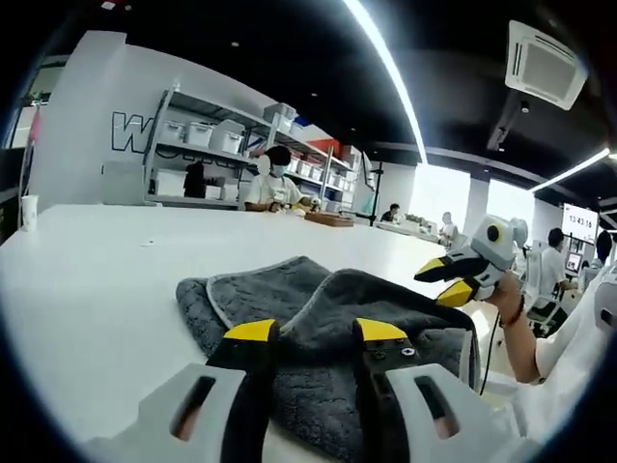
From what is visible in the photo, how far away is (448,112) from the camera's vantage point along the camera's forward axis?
8.005ft

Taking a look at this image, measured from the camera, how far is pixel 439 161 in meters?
4.300

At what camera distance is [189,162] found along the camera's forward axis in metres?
2.283

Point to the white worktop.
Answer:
(96, 279)

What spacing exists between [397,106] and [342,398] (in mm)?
3841

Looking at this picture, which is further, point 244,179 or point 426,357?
point 244,179

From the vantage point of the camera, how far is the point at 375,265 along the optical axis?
55.7 centimetres

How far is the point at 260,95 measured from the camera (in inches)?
108.48

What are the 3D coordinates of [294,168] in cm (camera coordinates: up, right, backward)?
(102.5, -23.9, -322.5)

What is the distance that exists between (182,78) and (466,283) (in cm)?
314.0

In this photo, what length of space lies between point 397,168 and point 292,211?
14.921ft

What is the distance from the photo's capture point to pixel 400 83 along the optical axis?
179.9cm

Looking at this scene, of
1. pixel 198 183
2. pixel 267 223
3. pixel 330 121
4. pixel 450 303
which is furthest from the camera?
pixel 330 121

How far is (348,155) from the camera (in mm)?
4810

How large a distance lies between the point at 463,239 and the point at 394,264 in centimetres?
373.3

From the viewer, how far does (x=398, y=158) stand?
4.929 m

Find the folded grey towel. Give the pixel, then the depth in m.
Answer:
(327,307), 0.226 m

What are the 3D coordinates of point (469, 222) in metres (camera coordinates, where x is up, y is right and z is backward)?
(0.220, 4.120, -4.019)

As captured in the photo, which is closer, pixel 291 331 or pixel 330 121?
pixel 291 331
